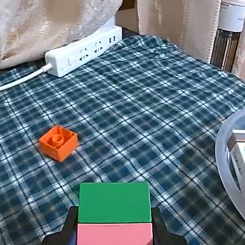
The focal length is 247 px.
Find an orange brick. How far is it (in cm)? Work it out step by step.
Location: (59, 142)
Opposite edges: (46, 155), (70, 130)
Size in the image = sqrt((70 - 46)^2 + (155 - 130)^2) = 35 px
Real size: about 3.9 cm
Distance = focal length * real size / size in the image = 247 * 3.9 / 35 = 27.5 cm
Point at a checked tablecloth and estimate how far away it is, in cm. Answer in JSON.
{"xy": [1, 134], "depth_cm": 30.9}
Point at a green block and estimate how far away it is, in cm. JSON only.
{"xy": [114, 201], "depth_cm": 10.6}
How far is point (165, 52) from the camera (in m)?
0.472
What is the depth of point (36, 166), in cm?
26.8
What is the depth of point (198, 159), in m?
0.268
